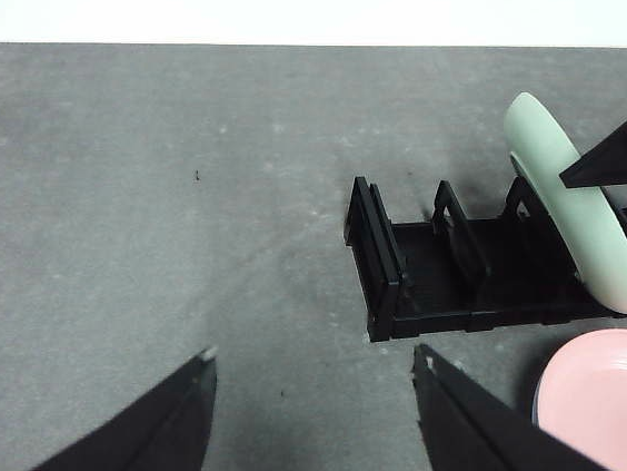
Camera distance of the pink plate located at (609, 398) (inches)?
15.6in

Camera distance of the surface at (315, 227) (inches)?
19.6in

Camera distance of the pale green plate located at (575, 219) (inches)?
13.5in

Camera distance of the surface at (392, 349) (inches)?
16.3in

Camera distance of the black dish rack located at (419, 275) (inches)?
18.0in

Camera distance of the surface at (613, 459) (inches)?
14.4in

